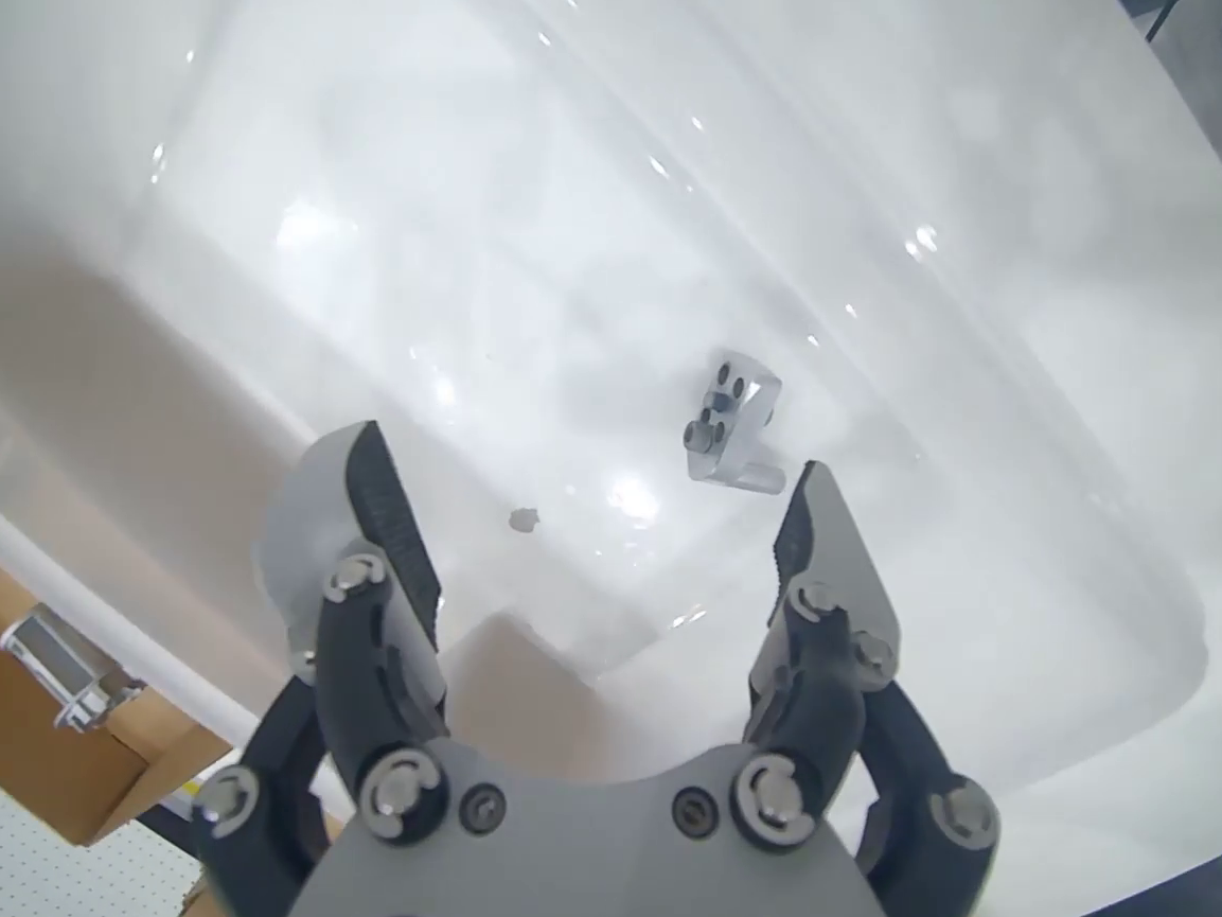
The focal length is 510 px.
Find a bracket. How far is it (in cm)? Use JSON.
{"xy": [730, 415], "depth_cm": 15.7}
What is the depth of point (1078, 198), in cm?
13.0
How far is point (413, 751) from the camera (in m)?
0.063
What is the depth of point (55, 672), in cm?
24.2
